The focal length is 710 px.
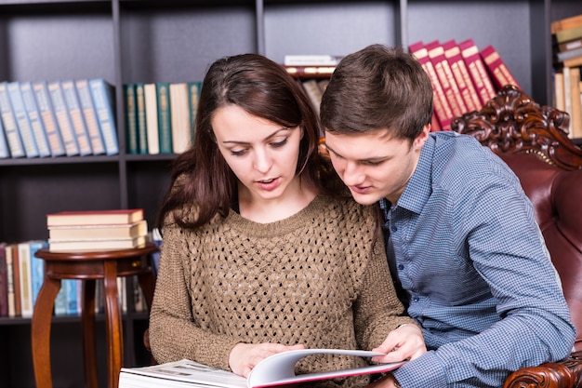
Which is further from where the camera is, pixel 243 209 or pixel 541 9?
pixel 541 9

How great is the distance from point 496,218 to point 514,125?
73 cm

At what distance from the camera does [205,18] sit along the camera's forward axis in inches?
113

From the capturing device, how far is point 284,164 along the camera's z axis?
4.50 feet

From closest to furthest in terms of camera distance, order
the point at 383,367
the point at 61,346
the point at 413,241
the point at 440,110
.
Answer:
the point at 383,367 → the point at 413,241 → the point at 440,110 → the point at 61,346

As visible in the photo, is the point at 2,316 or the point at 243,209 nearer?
the point at 243,209

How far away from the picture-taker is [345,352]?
1.05 metres

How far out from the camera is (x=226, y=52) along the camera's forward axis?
289 cm

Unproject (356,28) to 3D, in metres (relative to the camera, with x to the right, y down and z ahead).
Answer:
(0.26, -0.67, 2.85)

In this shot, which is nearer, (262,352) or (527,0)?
(262,352)

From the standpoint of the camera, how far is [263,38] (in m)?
2.49

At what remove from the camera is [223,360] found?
130 centimetres

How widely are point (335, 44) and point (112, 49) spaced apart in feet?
3.00

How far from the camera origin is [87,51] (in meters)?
2.90

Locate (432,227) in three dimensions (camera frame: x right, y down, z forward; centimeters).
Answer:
(27, 6, 133)

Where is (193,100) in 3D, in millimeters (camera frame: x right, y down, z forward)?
(-360, -344, 2617)

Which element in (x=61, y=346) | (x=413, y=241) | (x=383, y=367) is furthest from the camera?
(x=61, y=346)

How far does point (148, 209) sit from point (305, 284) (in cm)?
157

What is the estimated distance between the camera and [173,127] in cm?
261

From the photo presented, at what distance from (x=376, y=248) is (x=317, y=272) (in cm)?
15

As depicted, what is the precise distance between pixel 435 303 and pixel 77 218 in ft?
3.68

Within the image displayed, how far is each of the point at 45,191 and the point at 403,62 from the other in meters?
2.10

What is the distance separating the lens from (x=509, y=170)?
52.6 inches
